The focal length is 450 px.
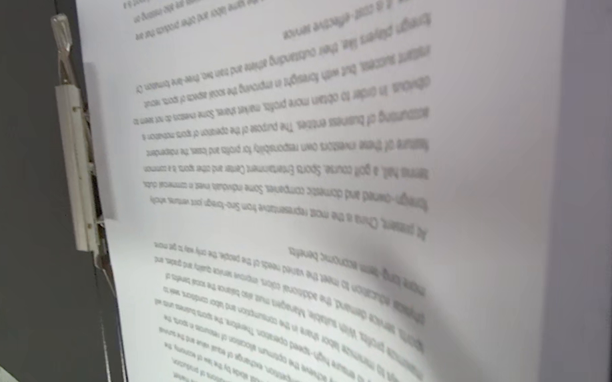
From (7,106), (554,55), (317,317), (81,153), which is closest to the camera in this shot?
(554,55)

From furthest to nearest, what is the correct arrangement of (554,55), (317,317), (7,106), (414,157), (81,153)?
(7,106) > (81,153) > (317,317) > (414,157) > (554,55)

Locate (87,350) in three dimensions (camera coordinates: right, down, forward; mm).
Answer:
(-133, 92, 276)

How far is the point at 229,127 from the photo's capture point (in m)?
0.16

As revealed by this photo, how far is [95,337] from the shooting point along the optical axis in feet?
0.87

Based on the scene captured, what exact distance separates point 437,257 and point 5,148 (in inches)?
12.72

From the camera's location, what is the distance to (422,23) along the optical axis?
10.9 cm

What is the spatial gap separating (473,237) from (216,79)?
10.3 cm

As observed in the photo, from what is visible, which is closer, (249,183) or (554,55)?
(554,55)

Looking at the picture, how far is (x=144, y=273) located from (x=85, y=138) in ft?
0.21

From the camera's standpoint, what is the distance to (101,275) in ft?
0.81

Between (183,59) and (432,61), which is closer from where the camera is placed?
(432,61)

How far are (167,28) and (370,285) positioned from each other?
12.0 cm

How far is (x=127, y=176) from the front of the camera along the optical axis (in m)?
0.21

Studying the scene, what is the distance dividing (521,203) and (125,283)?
0.624 ft

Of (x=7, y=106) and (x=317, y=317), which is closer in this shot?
(x=317, y=317)

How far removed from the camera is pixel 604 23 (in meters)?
0.09

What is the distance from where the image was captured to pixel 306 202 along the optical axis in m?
0.14

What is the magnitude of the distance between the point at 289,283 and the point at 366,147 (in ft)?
0.18

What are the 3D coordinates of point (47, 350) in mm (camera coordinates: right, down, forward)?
(-184, 107, 323)

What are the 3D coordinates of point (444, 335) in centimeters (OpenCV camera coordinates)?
(3.6, 3.5, 11.2)

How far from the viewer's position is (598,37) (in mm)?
88

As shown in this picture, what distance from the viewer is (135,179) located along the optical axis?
0.667ft
